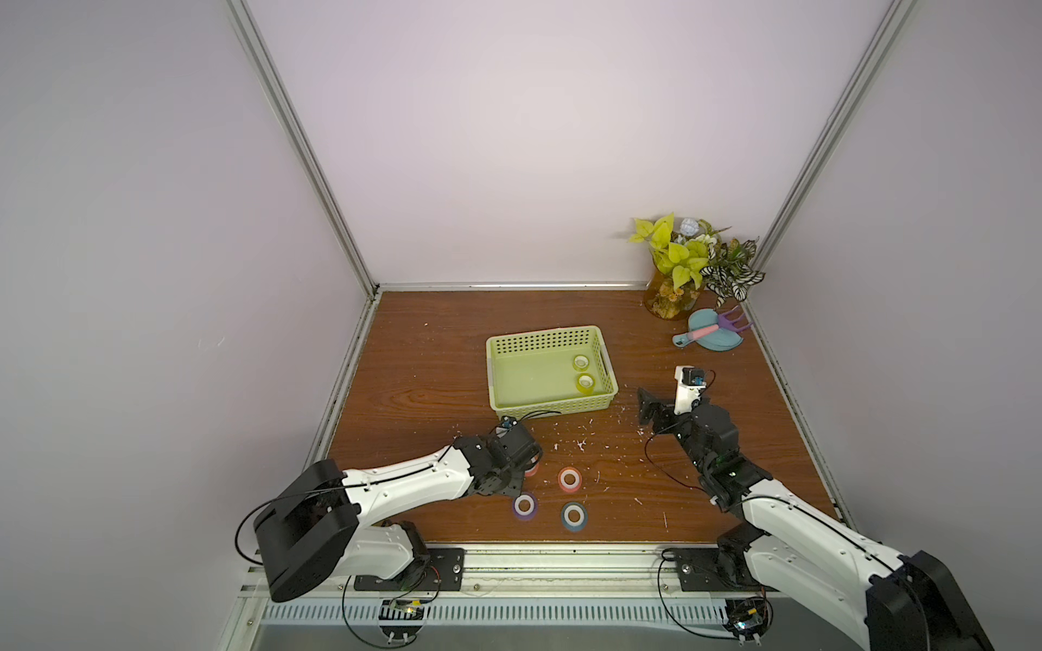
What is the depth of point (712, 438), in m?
0.630
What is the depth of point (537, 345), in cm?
105.1
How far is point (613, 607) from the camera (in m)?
0.716
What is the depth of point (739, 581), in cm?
67.2
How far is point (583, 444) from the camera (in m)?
0.911
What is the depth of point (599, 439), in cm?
91.9
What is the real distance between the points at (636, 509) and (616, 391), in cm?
24.7
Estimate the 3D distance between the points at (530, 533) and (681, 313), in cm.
71.4
